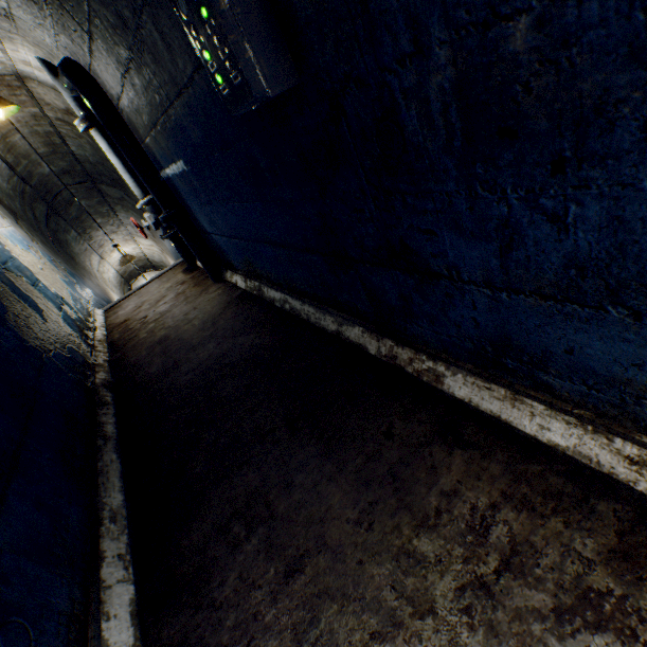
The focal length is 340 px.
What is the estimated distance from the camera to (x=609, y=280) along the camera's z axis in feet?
2.55

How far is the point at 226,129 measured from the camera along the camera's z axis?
69.7 inches

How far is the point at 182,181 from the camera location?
3.10 metres

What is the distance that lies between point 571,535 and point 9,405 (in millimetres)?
2483

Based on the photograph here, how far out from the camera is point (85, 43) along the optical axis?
2624mm

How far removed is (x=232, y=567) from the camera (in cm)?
136

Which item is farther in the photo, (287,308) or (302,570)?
(287,308)

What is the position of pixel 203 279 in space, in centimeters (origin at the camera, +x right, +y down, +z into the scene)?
(-162, -61, 458)

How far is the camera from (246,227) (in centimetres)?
253

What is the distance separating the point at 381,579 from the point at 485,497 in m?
0.45

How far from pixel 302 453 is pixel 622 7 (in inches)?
66.2

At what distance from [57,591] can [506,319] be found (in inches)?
72.5

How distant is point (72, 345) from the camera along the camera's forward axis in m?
3.25

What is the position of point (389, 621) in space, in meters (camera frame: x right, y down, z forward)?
(0.20, 0.90, 1.03)

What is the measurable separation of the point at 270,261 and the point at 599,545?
231 centimetres

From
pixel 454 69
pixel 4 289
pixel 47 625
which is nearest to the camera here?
pixel 454 69

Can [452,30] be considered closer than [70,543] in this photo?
Yes

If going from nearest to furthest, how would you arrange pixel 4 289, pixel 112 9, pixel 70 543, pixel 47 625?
pixel 47 625
pixel 70 543
pixel 112 9
pixel 4 289

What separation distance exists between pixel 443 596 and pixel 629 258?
1.04m

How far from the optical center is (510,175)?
2.61 ft

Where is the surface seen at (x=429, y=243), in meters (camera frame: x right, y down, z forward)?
(0.36, -0.27, 1.15)

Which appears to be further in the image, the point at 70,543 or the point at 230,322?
the point at 230,322

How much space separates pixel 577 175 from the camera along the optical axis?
694 millimetres
